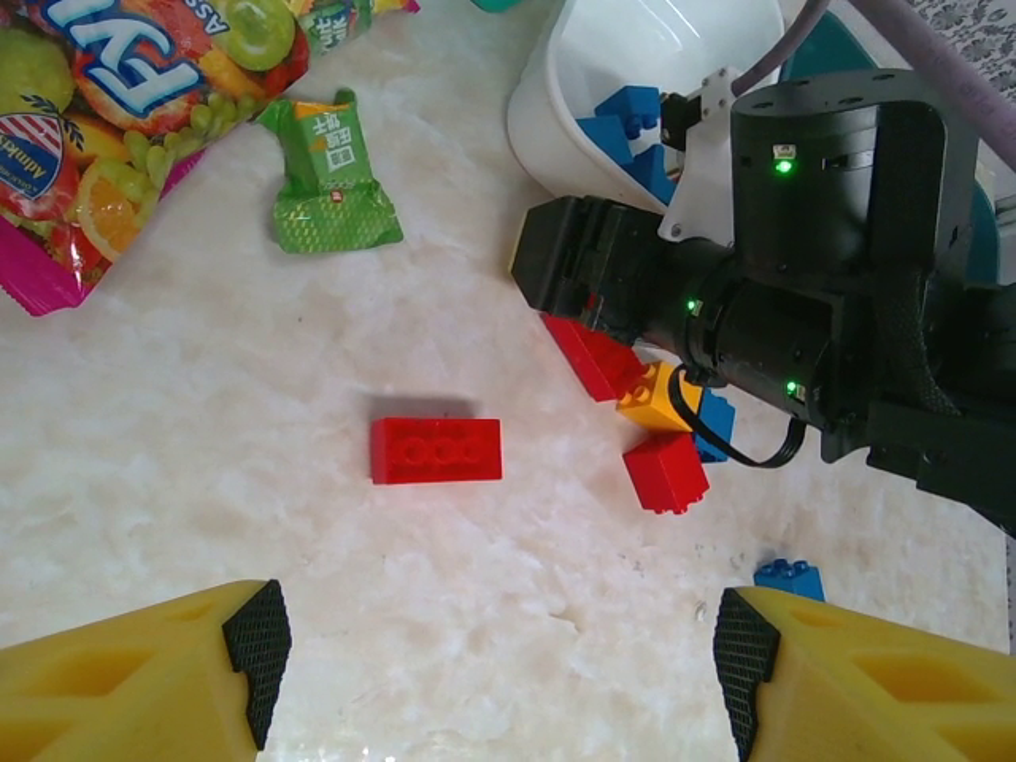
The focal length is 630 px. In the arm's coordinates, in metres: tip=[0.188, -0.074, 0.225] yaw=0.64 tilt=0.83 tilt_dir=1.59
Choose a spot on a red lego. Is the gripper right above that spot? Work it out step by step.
Red lego: at (415, 451)
Spot straight below the gripper: (235, 540)
Offset right in the picture: about 0.075 m
Offset up in the picture: about 0.042 m
Picture right, in the arm's axes = (cos(yaw), sin(yaw)) = (cos(0.64), sin(0.64)) = (0.802, 0.597)
Picture up, in the arm's axes = (-sin(yaw), cos(yaw)) = (-0.597, 0.802)
Move = offset right * picture right + offset up * picture up = 0.075 * (0.802, 0.597) + 0.042 * (-0.597, 0.802) = (0.035, 0.078) m
New position = tip + move = (0.188, -0.074) + (0.035, 0.078) = (0.223, 0.004) m
Length of the move = sqrt(0.035^2 + 0.078^2) = 0.085 m
Lined up (within 0.02 m)? 0.085 >= 0.02, so no
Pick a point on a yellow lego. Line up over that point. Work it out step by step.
Yellow lego: at (646, 405)
Spot straight below the gripper: (235, 540)
Offset right in the picture: about 0.222 m
Offset up in the picture: about 0.077 m
Picture right, in the arm's axes = (cos(yaw), sin(yaw)) = (cos(0.64), sin(0.64)) = (0.802, 0.597)
Picture up, in the arm's axes = (-sin(yaw), cos(yaw)) = (-0.597, 0.802)
Move = offset right * picture right + offset up * picture up = 0.222 * (0.802, 0.597) + 0.077 * (-0.597, 0.802) = (0.132, 0.194) m
New position = tip + move = (0.188, -0.074) + (0.132, 0.194) = (0.320, 0.120) m
Length of the move = sqrt(0.132^2 + 0.194^2) = 0.235 m
Lined up to begin with (within 0.02 m)? 0.235 >= 0.02, so no
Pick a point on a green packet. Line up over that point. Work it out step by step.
Green packet: at (334, 207)
Spot straight below the gripper: (235, 540)
Offset right in the picture: about 0.031 m
Offset up in the picture: about 0.162 m
Picture right, in the arm's axes = (cos(yaw), sin(yaw)) = (cos(0.64), sin(0.64)) = (0.802, 0.597)
Picture up, in the arm's axes = (-sin(yaw), cos(yaw)) = (-0.597, 0.802)
Move = offset right * picture right + offset up * picture up = 0.031 * (0.802, 0.597) + 0.162 * (-0.597, 0.802) = (-0.072, 0.148) m
New position = tip + move = (0.188, -0.074) + (-0.072, 0.148) = (0.116, 0.074) m
Length of the move = sqrt((-0.072)^2 + 0.148^2) = 0.165 m
Lined up to begin with (within 0.02 m)? 0.165 >= 0.02, so no
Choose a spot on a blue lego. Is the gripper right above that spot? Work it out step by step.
Blue lego: at (796, 578)
Spot straight below the gripper: (235, 540)
Offset right in the picture: about 0.354 m
Offset up in the picture: about -0.032 m
Picture right, in the arm's axes = (cos(yaw), sin(yaw)) = (cos(0.64), sin(0.64)) = (0.802, 0.597)
Picture up, in the arm's axes = (-sin(yaw), cos(yaw)) = (-0.597, 0.802)
Move = offset right * picture right + offset up * picture up = 0.354 * (0.802, 0.597) + (-0.032) * (-0.597, 0.802) = (0.303, 0.186) m
New position = tip + move = (0.188, -0.074) + (0.303, 0.186) = (0.491, 0.112) m
Length of the move = sqrt(0.303^2 + 0.186^2) = 0.356 m
Lined up (within 0.02 m)? 0.356 >= 0.02, so no
